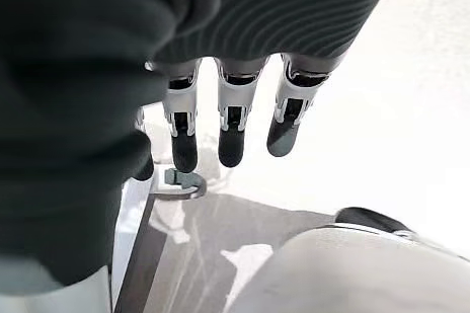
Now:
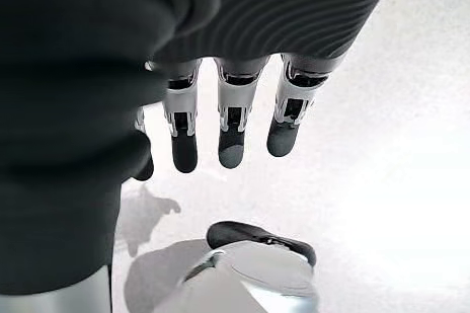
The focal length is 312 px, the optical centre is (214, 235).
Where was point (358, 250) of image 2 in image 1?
out of view
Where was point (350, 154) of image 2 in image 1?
out of view
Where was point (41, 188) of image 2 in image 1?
on the gripper
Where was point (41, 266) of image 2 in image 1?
on the gripper
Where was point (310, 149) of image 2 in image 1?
out of view
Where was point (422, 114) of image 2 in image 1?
out of view
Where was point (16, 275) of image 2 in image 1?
on the gripper
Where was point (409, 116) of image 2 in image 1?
out of view
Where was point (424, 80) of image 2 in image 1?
out of view
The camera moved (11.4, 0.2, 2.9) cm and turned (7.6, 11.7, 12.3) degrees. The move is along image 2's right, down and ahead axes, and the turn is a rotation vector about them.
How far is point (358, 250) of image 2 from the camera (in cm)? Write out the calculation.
Match in image 1: out of view, so can't triangulate
Depth by eye ≈ 55.1 cm
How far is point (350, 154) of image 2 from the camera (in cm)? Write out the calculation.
Match in image 1: out of view, so can't triangulate
Depth by eye ≈ 54.7 cm
